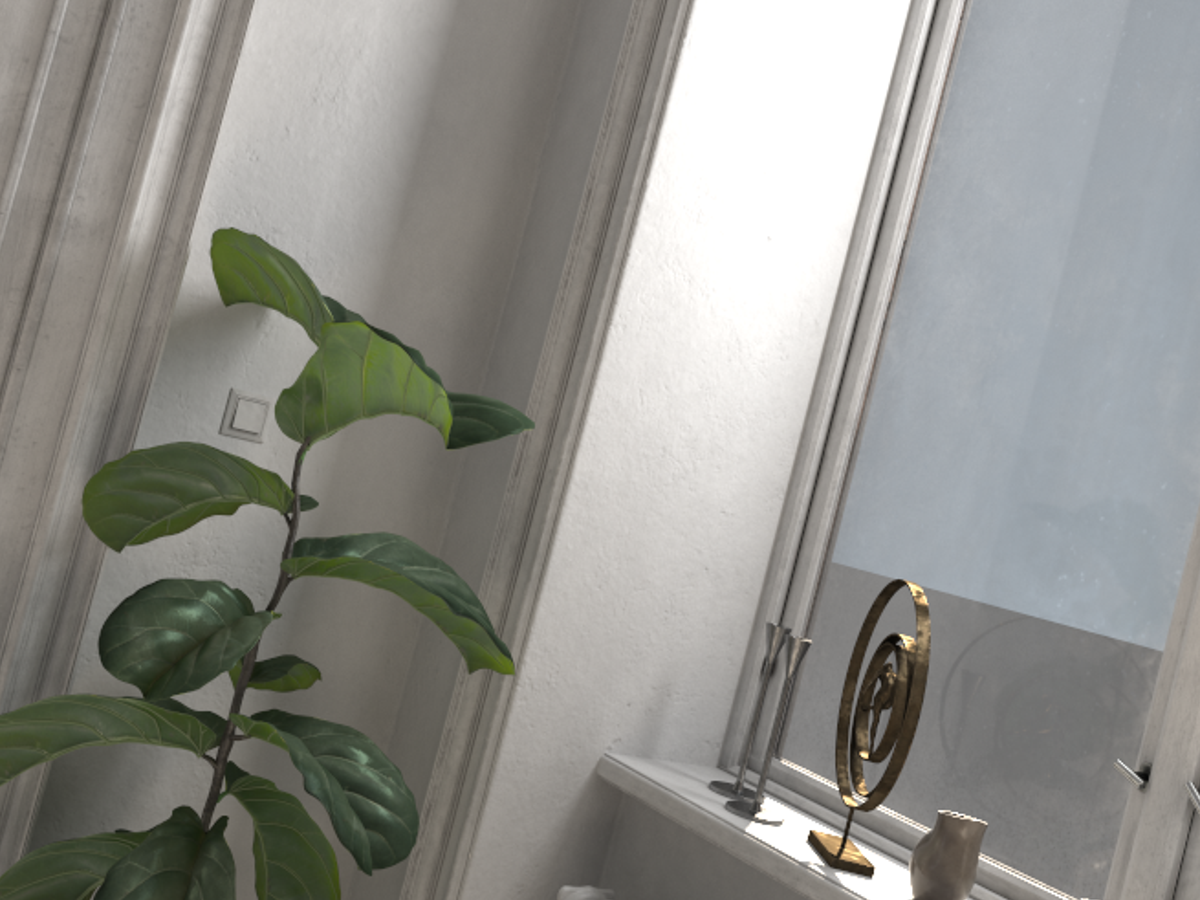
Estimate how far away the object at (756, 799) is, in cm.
258.0
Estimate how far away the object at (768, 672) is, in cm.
270.9
